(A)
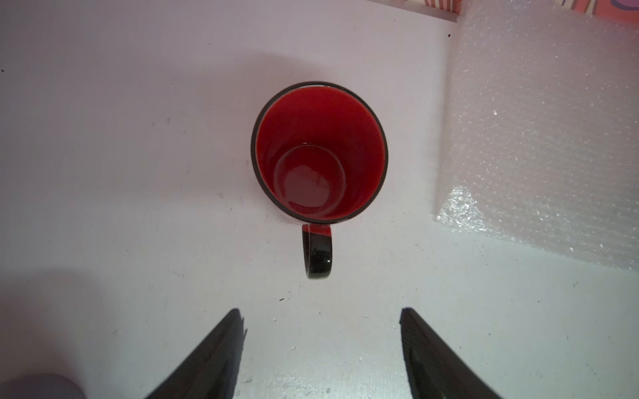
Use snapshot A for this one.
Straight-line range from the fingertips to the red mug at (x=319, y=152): 0.159 m.
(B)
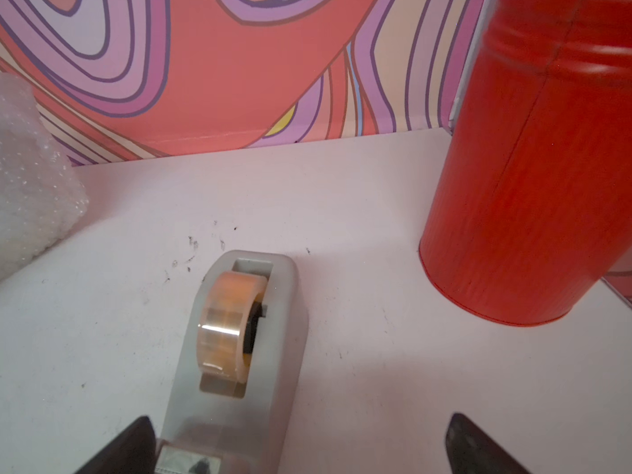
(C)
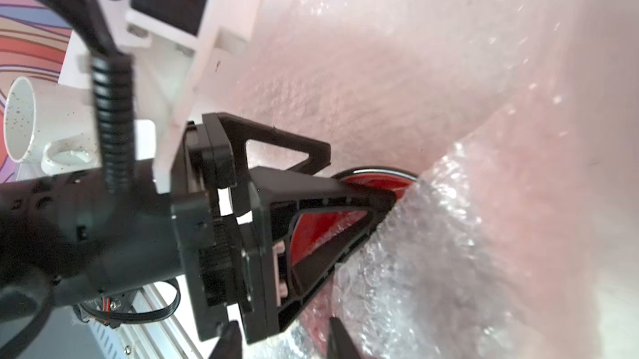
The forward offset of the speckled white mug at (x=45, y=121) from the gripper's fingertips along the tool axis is 0.236 m.
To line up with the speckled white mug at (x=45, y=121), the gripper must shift left.
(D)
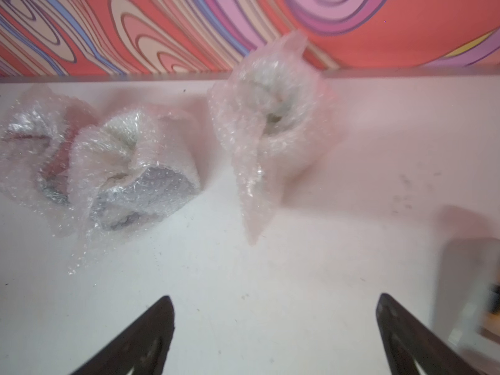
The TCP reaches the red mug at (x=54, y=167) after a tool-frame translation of 0.226 m left, 0.011 m up and 0.132 m forward.
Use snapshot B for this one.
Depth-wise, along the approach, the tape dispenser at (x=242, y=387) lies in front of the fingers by 0.038 m.
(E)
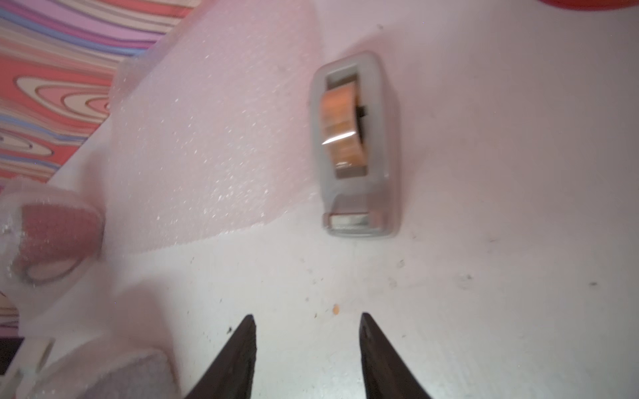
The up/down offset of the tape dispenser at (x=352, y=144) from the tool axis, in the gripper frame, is 0.053 m up.
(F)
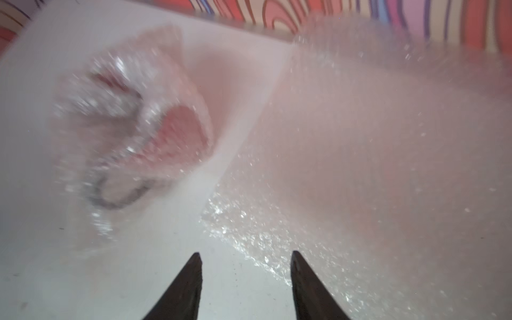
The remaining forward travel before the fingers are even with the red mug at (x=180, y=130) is 0.092 m.
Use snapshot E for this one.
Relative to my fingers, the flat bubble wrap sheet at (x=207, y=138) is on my left.
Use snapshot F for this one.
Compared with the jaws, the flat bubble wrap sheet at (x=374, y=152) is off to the right.
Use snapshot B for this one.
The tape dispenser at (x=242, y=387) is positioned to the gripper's left.
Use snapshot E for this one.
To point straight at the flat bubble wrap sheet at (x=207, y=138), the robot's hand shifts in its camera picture up.
